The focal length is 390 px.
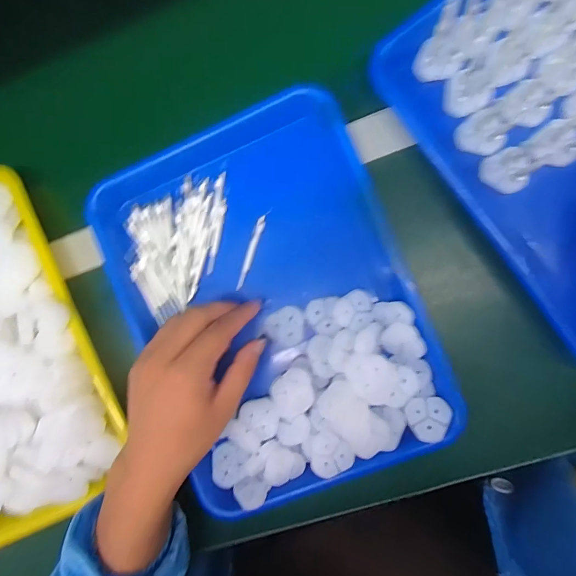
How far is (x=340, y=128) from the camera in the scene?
33.3cm

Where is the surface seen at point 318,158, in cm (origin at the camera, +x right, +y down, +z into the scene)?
(2.7, -11.4, 34.2)

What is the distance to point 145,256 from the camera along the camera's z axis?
36.5 centimetres

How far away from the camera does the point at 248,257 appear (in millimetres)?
364

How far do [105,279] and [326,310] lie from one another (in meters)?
0.211

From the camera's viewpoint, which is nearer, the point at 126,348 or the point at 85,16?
the point at 126,348

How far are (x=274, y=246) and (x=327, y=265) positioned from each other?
0.052 meters

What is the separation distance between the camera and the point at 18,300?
370 mm

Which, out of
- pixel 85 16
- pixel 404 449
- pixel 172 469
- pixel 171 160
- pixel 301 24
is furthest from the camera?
pixel 85 16

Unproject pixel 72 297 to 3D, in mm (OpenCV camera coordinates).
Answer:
(-206, 9, 373)

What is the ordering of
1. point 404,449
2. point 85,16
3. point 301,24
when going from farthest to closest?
point 85,16, point 301,24, point 404,449

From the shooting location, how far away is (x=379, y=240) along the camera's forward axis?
0.337m

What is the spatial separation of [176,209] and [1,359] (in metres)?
0.210

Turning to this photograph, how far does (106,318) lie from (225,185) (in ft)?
0.554

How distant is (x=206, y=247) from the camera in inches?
14.52

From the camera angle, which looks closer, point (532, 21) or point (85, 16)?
point (532, 21)

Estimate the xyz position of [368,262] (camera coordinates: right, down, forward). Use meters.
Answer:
(0.070, -0.022, 0.342)

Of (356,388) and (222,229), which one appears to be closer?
(356,388)

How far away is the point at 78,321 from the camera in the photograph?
36.9cm

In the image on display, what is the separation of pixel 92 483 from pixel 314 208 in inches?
12.74

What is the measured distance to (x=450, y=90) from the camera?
338mm

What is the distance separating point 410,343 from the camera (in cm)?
33.1

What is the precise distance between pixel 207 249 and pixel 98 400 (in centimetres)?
17.4
